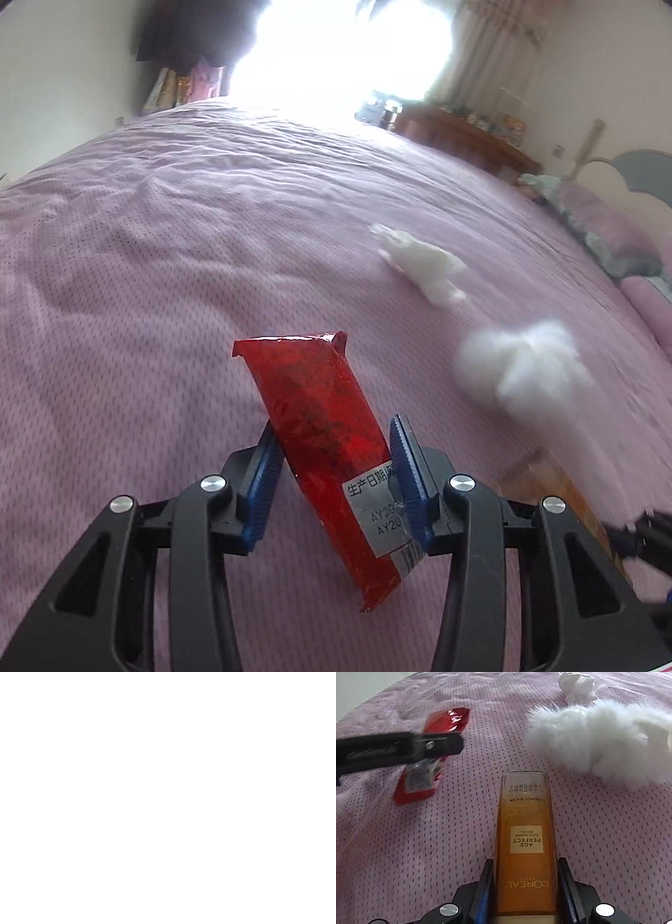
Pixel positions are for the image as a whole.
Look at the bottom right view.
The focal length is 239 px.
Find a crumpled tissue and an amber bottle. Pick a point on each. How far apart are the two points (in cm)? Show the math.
Crumpled tissue: pixel (577, 687), depth ≈ 21.6 cm
Amber bottle: pixel (526, 841), depth ≈ 10.8 cm
Difference across the image ≈ 14.6 cm
Depth difference = 21.6 − 10.8 = 10.8 cm
Straight-line distance = √(difference across the image² + depth difference²) = √(14.6² + 10.8²) = 18.2 cm
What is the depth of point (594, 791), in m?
0.160
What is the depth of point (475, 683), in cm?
33.4
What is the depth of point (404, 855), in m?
0.147
